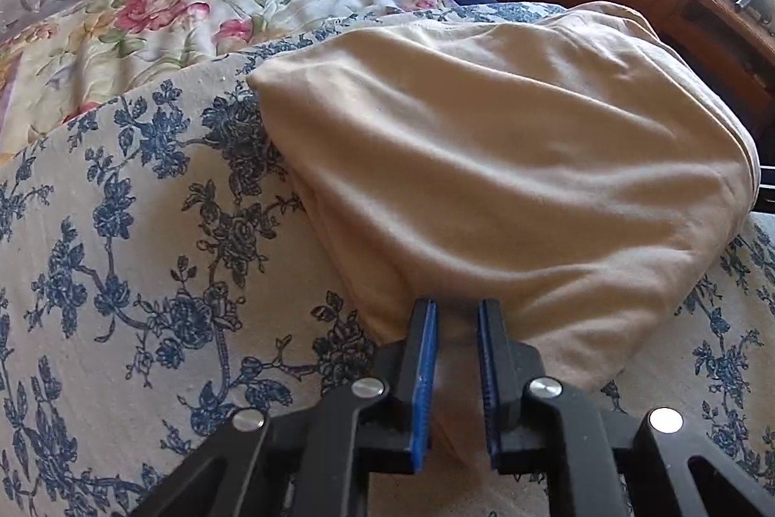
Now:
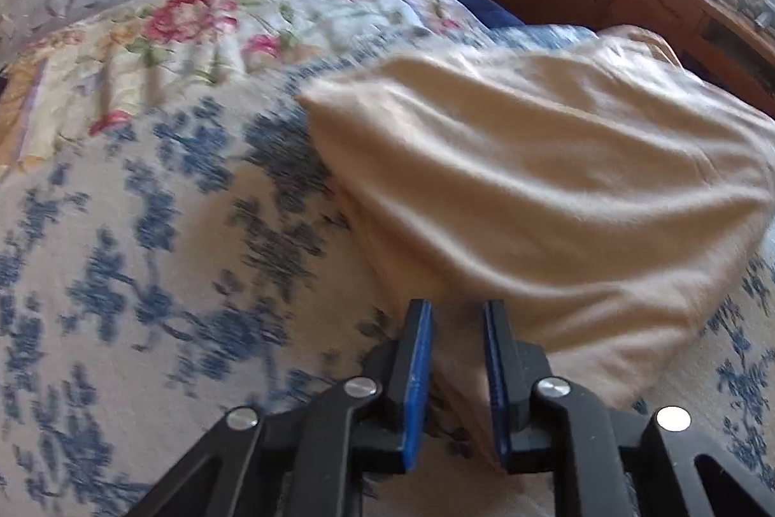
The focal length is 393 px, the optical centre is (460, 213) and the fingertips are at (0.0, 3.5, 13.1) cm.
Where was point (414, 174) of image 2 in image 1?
[362, 152]
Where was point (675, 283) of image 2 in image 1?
[647, 262]
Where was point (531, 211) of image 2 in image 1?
[486, 188]
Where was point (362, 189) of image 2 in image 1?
[309, 168]
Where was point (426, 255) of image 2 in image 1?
[377, 236]
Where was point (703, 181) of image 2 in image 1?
[674, 154]
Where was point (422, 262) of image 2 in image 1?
[373, 243]
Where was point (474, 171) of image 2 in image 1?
[425, 147]
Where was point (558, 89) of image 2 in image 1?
[520, 61]
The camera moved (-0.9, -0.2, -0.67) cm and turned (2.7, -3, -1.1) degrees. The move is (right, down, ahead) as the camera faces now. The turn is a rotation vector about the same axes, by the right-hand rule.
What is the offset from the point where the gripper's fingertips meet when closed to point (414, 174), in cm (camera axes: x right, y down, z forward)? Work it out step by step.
Same point in image 1: (362, 152)
Lens distortion: too large to triangulate
Estimated depth: about 14.2 cm
Right of the camera = (x - centre x) * depth / focal length = (414 - 460) * 14.2 / 393 = -1.7 cm
Down from the camera = (y - centre y) * depth / focal length = (174 - 213) * 14.2 / 393 = -1.4 cm
From the fingertips = (right, down, depth) - fingertips = (-1.7, -1.4, 14.2) - (0.0, 3.5, 13.1) = (-1.7, -4.9, 1.1) cm
Between the fingers? no
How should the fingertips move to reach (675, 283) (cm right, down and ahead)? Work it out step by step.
Same point in image 1: (647, 262)
Lens distortion: too large to triangulate
Estimated depth: about 13.5 cm
Right of the camera: about 8.4 cm
Down from the camera: about 2.8 cm
From the fingertips = (right, down, depth) - fingertips = (8.4, 2.8, 13.5) - (0.0, 3.5, 13.1) = (8.4, -0.7, 0.4) cm
Between the fingers? no
